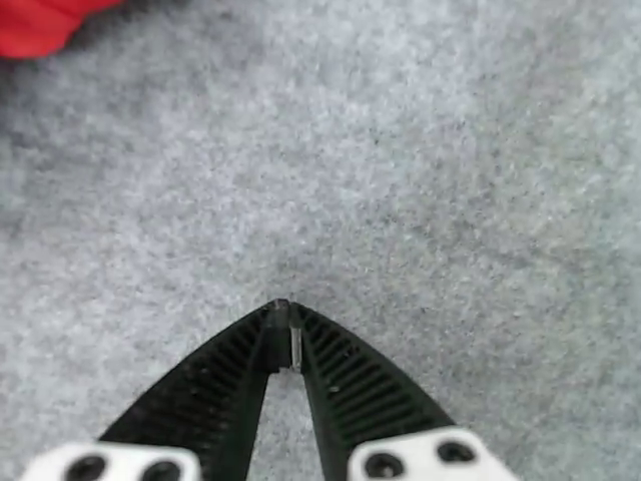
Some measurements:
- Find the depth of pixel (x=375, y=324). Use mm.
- 126 mm from the camera.
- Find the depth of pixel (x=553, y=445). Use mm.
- 135 mm from the camera.
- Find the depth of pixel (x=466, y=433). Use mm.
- 79 mm from the camera.
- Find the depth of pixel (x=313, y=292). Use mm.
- 123 mm from the camera.
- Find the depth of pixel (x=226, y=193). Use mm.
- 118 mm from the camera.
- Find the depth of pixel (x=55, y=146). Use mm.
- 114 mm from the camera.
